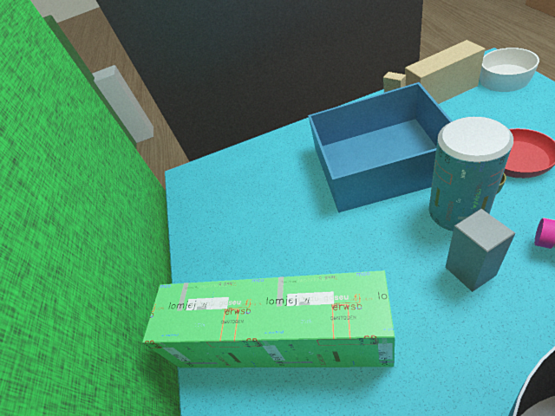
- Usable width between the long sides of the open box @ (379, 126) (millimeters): 137
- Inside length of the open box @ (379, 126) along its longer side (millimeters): 161
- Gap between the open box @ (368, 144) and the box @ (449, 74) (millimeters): 13
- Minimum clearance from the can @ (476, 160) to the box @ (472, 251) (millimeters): 25
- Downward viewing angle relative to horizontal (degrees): 48
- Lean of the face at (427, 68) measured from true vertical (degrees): 89
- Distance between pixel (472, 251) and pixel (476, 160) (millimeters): 85
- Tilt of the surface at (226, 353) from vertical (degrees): 0
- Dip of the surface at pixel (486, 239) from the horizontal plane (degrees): 0
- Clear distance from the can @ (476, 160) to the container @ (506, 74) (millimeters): 223
